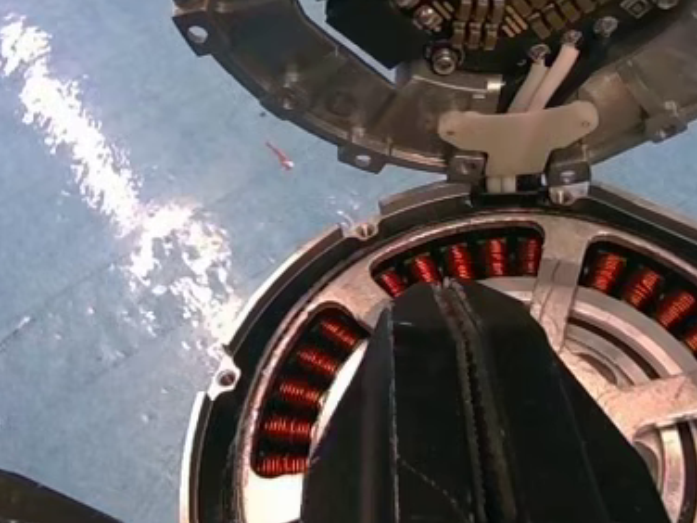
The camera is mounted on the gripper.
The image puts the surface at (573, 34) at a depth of 10.7 centimeters.
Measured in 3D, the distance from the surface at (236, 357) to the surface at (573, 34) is 7.2 centimeters.
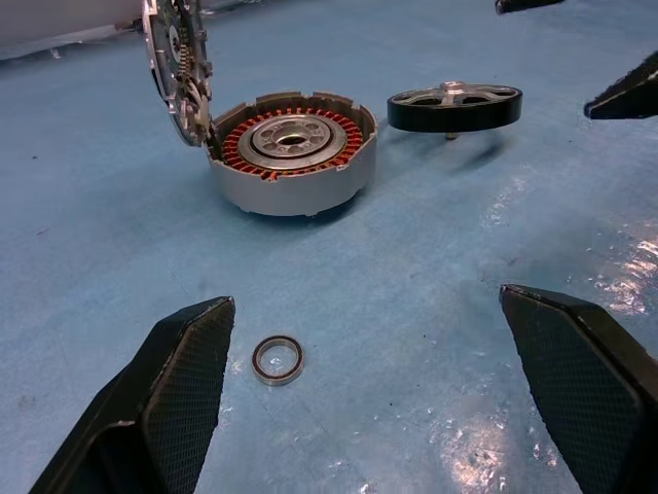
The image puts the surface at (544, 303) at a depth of 8.5 centimeters.
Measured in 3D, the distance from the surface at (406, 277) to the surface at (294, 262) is 5.6 centimeters.
